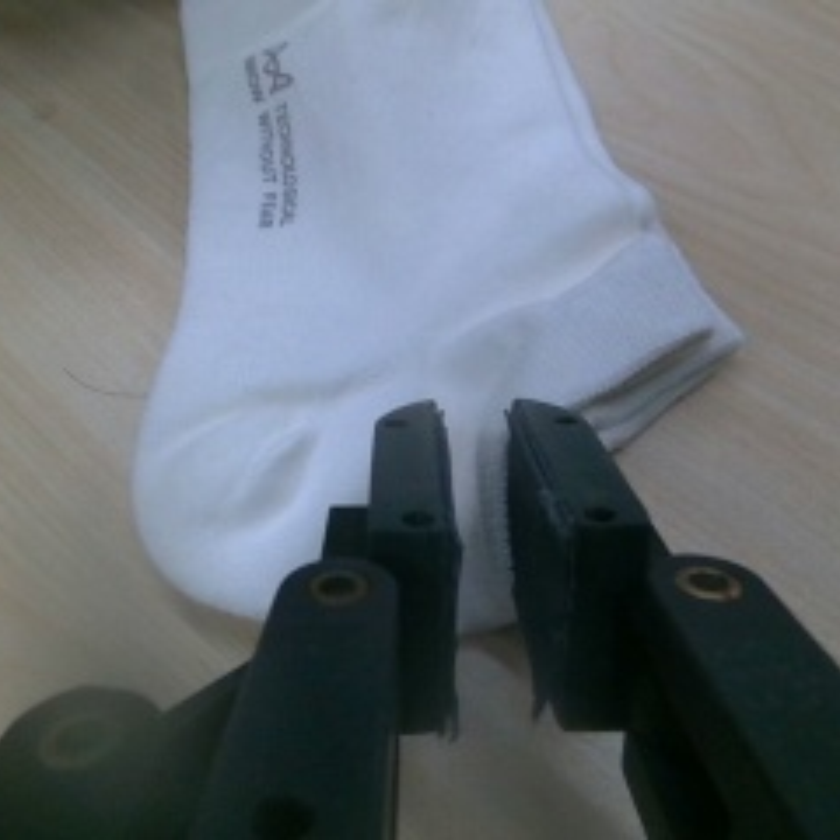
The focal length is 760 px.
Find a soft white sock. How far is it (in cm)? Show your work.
Position in the image: (439, 260)
Opposite edges: (188, 295), (736, 329)
Size in pixels = sqrt((736 - 188)^2 + (329 - 295)^2) = 549 px
Real size: about 9.6 cm
Distance from the camera = focal length * real size / size in pixels = 760 * 9.6 / 549 = 13.3 cm
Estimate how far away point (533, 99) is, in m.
0.16
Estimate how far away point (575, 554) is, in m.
0.07
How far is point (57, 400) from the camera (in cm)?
13.7
